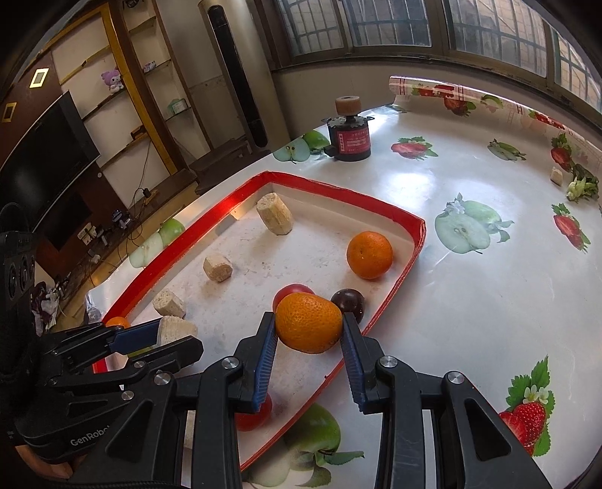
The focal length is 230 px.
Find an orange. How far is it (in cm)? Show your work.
Position in the image: (308, 321)
Opposite edges: (300, 351), (316, 295)
Apparent span = sqrt((316 - 300)**2 + (351 - 295)**2) = 58 px
Physical span ~ 2.9 cm
Distance = focal length * physical span / apparent span = 230 * 2.9 / 58 = 11.5 cm
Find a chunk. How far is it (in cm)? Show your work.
Position in the image: (274, 214)
Opposite edges: (262, 197), (288, 232)
Apparent span = sqrt((288 - 262)**2 + (232 - 197)**2) = 44 px
Physical span ~ 4.3 cm
Distance = focal length * physical span / apparent span = 230 * 4.3 / 44 = 22.5 cm
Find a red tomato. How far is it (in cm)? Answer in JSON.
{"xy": [245, 421], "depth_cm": 10.7}
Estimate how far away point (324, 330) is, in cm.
10.5
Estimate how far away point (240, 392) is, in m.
0.067
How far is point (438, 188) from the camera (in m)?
0.231
